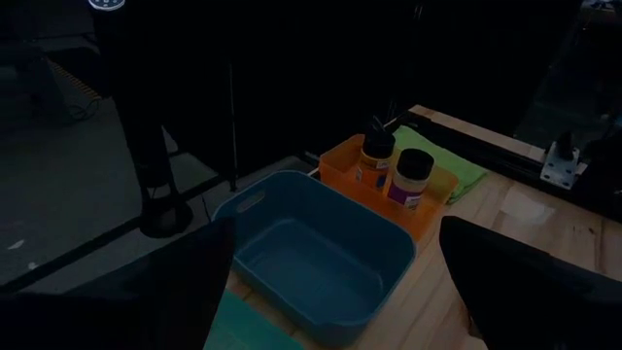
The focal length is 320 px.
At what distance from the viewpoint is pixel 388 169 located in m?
0.468

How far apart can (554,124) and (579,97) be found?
0.482 meters

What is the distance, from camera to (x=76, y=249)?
1398 millimetres

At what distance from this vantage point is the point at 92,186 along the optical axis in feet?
5.723

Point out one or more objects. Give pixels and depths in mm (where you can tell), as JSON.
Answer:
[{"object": "blue bin", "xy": [321, 255], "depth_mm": 419}, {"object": "orange bin", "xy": [340, 165]}]

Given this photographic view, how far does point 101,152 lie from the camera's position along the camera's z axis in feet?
6.637

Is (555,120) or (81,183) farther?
(555,120)

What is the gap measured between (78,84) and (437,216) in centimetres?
338.2

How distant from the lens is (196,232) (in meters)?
0.090

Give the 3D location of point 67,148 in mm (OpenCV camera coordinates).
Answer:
(-1592, -193, 2018)

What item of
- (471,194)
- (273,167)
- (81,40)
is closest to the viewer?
(471,194)

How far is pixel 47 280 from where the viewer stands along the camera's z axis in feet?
4.138

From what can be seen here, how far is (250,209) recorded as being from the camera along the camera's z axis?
0.403 metres

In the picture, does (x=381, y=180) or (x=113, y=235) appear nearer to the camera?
(x=381, y=180)

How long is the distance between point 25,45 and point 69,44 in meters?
1.796

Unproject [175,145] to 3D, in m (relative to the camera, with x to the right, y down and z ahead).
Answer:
(-0.971, -0.231, 2.212)

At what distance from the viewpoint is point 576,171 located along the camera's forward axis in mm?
598

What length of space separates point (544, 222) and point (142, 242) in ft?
5.009
